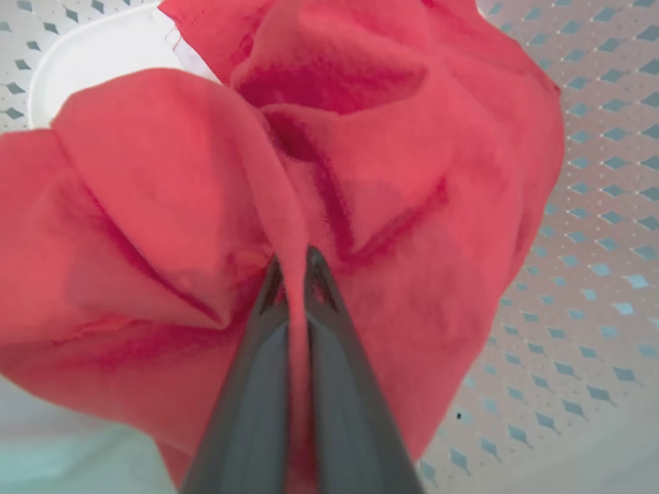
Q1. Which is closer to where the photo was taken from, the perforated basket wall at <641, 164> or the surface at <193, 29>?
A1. The perforated basket wall at <641, 164>

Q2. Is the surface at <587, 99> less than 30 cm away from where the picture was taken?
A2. Yep

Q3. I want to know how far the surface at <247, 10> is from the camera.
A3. 16 cm

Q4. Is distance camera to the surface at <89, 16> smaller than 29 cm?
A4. Yep

